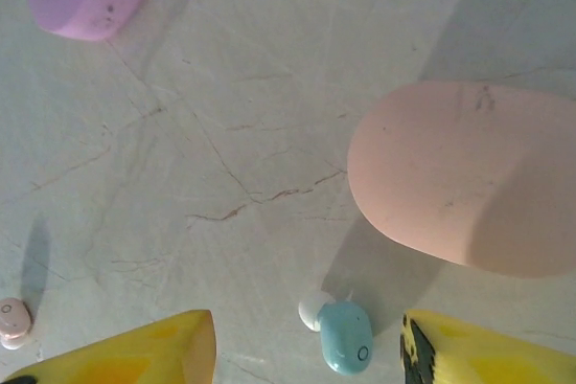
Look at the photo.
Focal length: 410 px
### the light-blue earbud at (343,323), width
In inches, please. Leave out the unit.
0.6

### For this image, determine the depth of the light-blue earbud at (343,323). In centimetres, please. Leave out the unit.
12.2

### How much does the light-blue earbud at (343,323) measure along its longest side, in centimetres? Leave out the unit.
2.7

